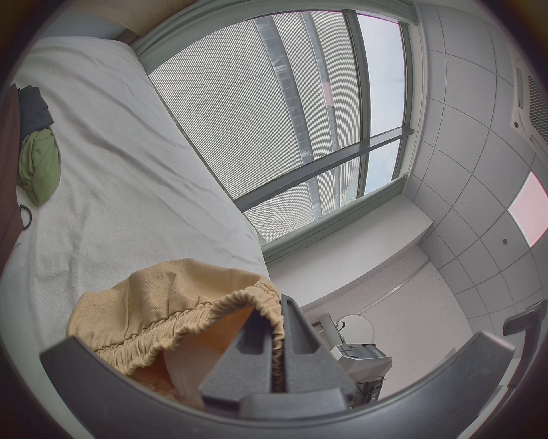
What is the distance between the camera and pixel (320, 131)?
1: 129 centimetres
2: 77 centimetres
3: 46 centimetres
1
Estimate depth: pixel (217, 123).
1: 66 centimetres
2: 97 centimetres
2
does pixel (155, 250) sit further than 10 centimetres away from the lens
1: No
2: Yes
2
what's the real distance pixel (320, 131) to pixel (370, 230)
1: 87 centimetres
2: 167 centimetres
2
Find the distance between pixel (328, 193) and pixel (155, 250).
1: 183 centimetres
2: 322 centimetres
1
